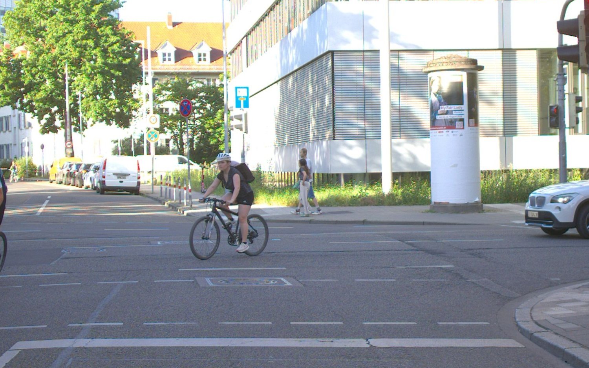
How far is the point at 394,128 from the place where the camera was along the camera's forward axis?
155 feet

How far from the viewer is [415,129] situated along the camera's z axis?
155ft

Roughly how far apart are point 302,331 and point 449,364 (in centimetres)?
211

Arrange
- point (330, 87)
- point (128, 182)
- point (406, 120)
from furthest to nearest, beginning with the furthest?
point (128, 182), point (330, 87), point (406, 120)

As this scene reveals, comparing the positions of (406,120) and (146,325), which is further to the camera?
(406,120)

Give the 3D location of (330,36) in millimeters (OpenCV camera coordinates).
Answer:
(1315, -5340, 49120)

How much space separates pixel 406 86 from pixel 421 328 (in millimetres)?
35076

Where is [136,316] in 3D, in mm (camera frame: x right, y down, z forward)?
(-1552, 1299, 13242)

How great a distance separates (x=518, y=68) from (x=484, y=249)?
26332 millimetres

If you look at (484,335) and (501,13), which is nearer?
(484,335)

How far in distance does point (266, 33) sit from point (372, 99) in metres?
30.4

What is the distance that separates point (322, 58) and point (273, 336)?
3996 centimetres

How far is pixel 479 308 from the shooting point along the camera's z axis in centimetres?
1426

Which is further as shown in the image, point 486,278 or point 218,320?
point 486,278

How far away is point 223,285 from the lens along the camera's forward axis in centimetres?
1620

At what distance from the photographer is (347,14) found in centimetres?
4687

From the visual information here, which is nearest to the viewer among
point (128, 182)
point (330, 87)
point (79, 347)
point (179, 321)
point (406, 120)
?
point (79, 347)

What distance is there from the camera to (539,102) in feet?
157

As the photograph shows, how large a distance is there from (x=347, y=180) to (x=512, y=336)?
35982 mm

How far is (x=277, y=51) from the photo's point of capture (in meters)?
71.7

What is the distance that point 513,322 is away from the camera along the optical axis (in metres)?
13.1

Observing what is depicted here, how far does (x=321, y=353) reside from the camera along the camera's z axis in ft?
36.2

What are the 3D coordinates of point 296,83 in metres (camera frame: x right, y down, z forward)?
(0.10, -4.54, 61.01)
